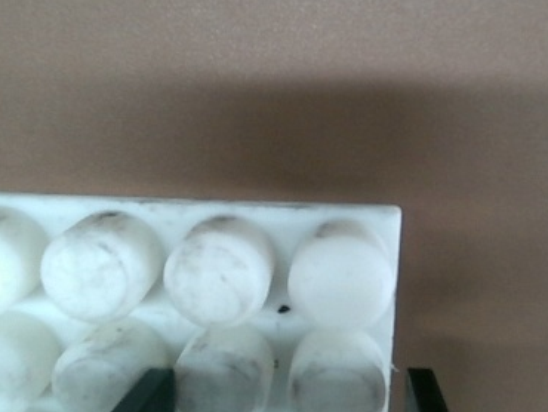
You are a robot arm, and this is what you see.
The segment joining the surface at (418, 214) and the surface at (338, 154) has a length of 28 millimetres.
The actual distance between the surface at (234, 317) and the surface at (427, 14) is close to 93 millimetres.
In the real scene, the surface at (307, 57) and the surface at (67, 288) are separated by 87 millimetres, point to point.
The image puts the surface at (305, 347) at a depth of 150 millimetres.
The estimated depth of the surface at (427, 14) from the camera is 146 millimetres.
